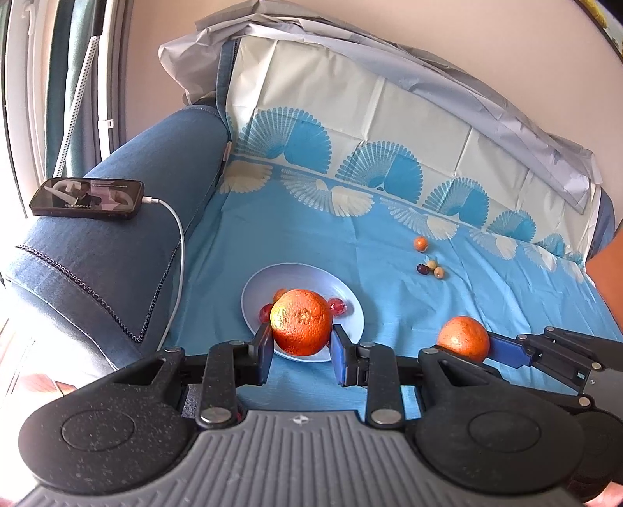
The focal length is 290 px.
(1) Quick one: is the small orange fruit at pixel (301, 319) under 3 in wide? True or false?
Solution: True
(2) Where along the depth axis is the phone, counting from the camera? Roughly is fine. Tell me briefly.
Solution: The range from the camera to the phone is 11 in.
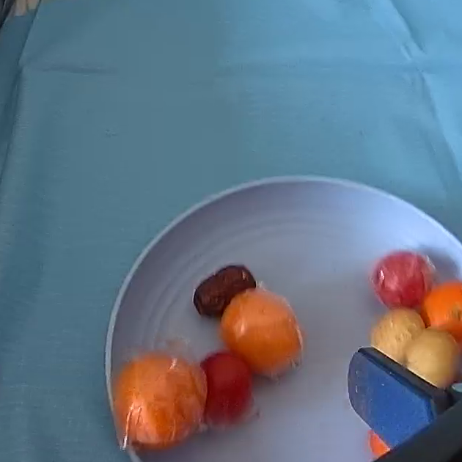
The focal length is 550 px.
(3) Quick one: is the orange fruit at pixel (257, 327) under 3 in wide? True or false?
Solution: True
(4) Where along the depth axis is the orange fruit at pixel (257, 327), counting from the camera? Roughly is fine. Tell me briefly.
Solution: The range from the camera to the orange fruit at pixel (257, 327) is 9 in.
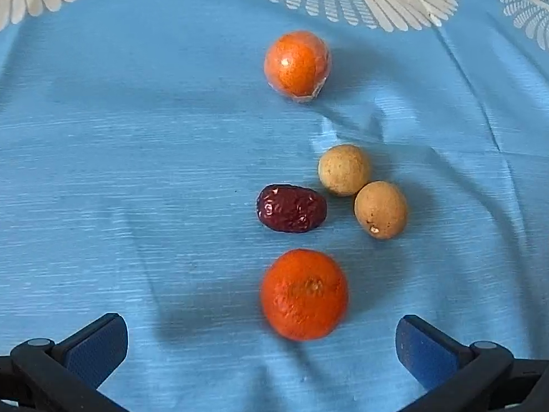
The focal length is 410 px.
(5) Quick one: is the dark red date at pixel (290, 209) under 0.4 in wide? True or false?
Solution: False
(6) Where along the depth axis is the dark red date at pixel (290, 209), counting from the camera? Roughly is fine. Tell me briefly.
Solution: The range from the camera to the dark red date at pixel (290, 209) is 7 in.
